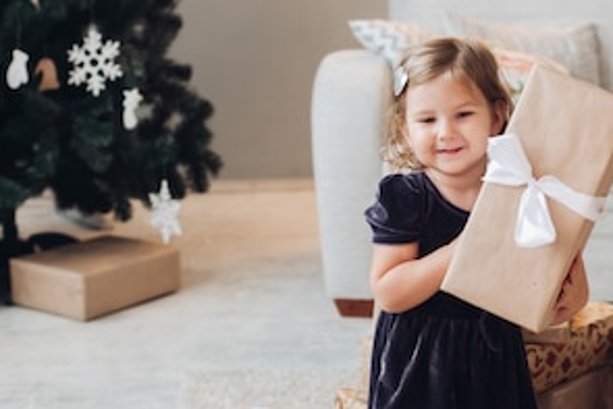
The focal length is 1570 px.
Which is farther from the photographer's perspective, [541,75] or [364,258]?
[364,258]

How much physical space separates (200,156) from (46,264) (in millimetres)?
464

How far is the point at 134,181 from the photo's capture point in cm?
372

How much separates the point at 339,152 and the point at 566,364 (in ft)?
3.66

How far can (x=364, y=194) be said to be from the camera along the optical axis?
11.3 ft

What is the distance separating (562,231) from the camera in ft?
6.08

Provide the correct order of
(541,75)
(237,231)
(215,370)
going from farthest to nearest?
1. (237,231)
2. (215,370)
3. (541,75)

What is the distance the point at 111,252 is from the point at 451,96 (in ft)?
6.42

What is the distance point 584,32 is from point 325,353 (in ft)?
3.77

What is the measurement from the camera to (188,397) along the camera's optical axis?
298 cm

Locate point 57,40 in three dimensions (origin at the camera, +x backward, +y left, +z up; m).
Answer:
(-3.67, 0.57, 0.38)

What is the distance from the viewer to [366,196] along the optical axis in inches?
136

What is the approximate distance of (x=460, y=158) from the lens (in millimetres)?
1943

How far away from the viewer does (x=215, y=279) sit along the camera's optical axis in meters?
3.91

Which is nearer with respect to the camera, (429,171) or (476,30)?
(429,171)

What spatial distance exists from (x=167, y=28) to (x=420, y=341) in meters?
2.03

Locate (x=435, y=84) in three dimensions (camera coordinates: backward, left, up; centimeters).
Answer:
(-193, -16, 15)

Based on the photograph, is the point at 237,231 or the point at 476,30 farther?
the point at 237,231

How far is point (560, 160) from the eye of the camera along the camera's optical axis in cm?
186

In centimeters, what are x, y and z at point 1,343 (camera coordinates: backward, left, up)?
(-340, 65, -30)

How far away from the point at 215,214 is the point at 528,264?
9.39 ft

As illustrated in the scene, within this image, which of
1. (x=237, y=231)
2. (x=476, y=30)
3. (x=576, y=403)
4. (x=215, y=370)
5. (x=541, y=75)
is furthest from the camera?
(x=237, y=231)

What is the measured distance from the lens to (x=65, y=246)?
3.84 meters
